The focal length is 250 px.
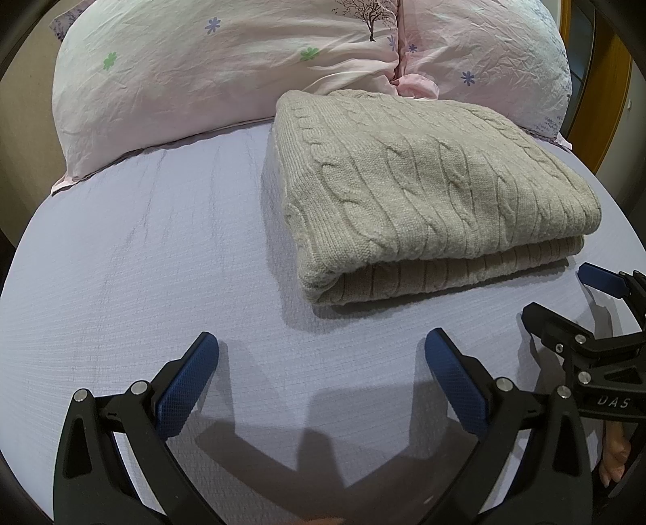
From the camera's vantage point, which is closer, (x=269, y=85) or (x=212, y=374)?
(x=212, y=374)

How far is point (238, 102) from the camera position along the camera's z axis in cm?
22.9

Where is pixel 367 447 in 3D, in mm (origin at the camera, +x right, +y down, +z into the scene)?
(20, 77, 85)

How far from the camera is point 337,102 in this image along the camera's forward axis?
0.469 feet

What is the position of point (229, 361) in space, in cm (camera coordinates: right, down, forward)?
(-4.3, 4.5, 10.6)

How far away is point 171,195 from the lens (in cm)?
17.6

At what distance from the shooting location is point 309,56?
208 millimetres

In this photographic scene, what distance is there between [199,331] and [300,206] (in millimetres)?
80

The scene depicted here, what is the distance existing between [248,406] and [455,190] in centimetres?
13.6

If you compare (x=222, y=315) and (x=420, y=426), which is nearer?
(x=420, y=426)

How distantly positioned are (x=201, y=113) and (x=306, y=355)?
0.915 ft

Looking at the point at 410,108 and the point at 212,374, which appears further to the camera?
the point at 410,108

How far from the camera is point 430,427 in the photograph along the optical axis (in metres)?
0.089

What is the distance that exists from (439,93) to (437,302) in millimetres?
341

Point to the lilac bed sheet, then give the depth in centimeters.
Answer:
(133, 283), 12.8 centimeters

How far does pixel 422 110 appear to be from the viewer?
0.160 metres

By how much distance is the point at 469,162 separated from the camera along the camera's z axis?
0.318 feet

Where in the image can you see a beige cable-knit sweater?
[428, 194]

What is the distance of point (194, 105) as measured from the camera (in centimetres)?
21.2
